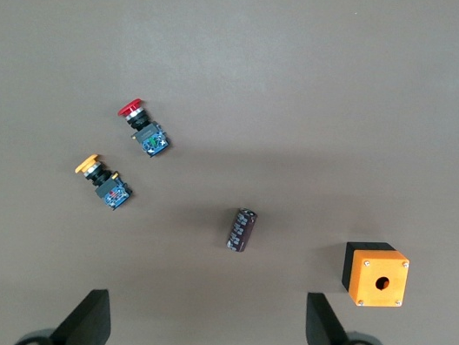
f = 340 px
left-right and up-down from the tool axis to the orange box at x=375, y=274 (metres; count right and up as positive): 0.224, -0.121
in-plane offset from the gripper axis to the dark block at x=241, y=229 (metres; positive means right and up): 0.026, -0.058
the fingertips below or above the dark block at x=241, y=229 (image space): below
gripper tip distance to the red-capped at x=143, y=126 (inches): 14.1
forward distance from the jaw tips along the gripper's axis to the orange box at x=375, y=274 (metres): 0.318
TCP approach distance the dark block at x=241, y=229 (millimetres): 341
